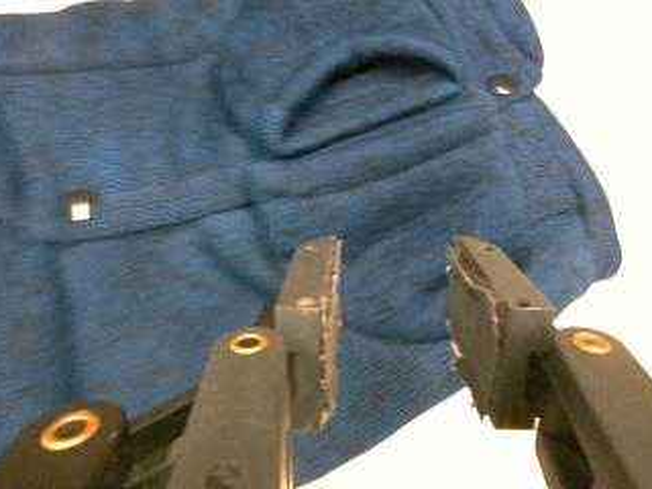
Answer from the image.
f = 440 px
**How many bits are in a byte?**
Eight

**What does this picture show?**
A robot gripper's two open jaws are held over a rumpled blue piece of ribbed fabric with snap-like fasteners, lying on a white surface.

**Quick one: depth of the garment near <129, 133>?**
17.5 cm

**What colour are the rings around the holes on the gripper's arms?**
Gold or brass

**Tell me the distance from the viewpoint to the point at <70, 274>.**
16.3 cm

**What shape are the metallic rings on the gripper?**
They are round.

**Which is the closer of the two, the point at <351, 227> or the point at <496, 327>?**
the point at <496, 327>

